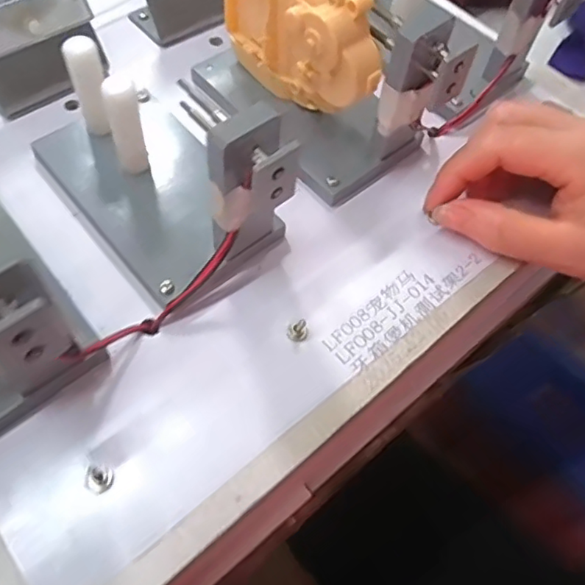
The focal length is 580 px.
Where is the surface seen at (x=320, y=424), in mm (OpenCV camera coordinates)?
(11, 53, 236)

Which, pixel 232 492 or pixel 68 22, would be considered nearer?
pixel 232 492

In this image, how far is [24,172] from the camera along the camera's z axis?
28.3 cm

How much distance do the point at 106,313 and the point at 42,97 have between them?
0.140 m

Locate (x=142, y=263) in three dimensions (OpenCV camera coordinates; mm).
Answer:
(-68, -13, 259)

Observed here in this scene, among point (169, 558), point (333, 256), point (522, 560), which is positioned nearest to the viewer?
point (169, 558)

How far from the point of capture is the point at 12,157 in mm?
287

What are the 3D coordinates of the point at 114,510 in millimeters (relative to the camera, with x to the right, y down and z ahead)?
(-65, 79, 213)

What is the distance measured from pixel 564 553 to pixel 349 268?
0.777 meters

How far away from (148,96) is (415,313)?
18.4 centimetres

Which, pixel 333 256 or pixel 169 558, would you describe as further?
pixel 333 256

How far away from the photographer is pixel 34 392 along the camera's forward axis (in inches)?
8.76

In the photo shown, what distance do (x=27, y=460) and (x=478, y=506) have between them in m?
0.451

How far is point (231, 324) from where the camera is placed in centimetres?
25.3

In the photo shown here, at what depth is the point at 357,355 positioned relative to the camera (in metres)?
0.251

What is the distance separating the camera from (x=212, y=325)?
0.829 ft

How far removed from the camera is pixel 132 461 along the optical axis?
22.3cm

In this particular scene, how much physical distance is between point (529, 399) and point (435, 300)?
2.152 feet

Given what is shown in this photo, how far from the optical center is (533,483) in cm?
87.0

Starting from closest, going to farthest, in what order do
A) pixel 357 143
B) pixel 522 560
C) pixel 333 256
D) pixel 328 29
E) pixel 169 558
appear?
1. pixel 169 558
2. pixel 328 29
3. pixel 333 256
4. pixel 357 143
5. pixel 522 560

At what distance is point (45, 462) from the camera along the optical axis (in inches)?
8.57

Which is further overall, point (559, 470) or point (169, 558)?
point (559, 470)

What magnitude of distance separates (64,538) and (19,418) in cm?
4.8
